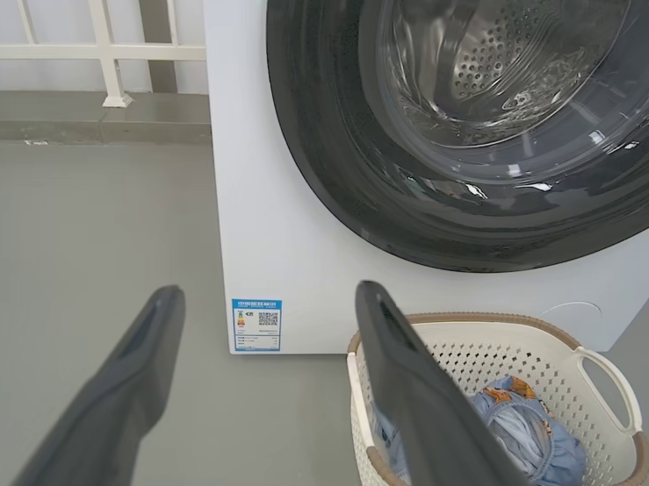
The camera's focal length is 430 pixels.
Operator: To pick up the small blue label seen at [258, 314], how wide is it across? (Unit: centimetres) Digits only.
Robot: 6.2
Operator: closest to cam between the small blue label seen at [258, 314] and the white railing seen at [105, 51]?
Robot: small blue label
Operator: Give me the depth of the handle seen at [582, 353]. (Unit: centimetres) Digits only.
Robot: 48.2
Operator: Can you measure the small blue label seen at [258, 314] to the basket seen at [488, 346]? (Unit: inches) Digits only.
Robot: 11.5
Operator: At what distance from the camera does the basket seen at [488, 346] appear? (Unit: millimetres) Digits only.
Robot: 542
